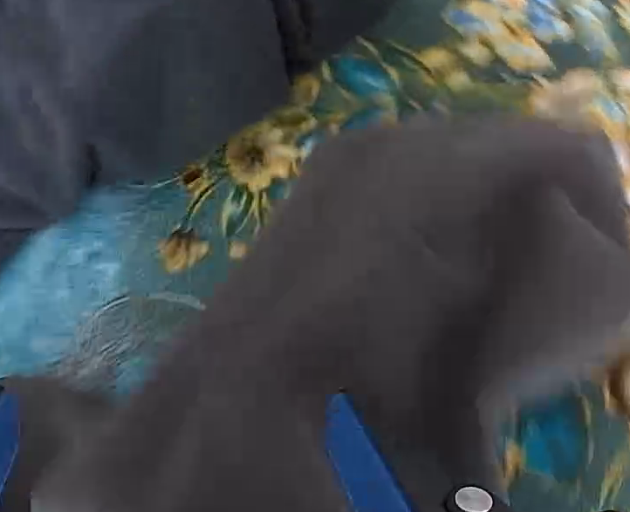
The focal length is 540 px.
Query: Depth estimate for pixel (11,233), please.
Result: 32.7 centimeters
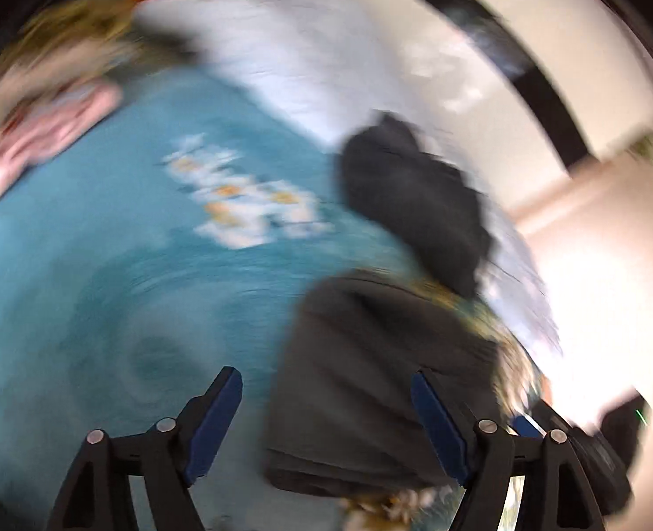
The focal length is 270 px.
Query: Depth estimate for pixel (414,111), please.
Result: 94.5 centimeters
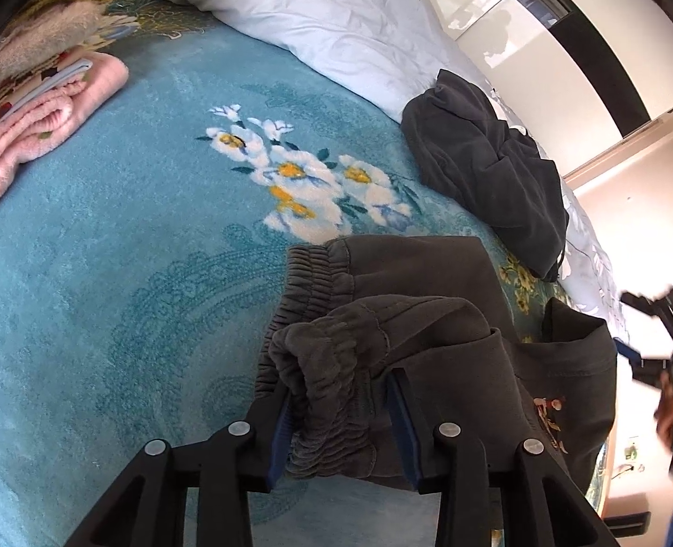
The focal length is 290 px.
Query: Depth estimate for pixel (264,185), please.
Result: 23.7 centimeters
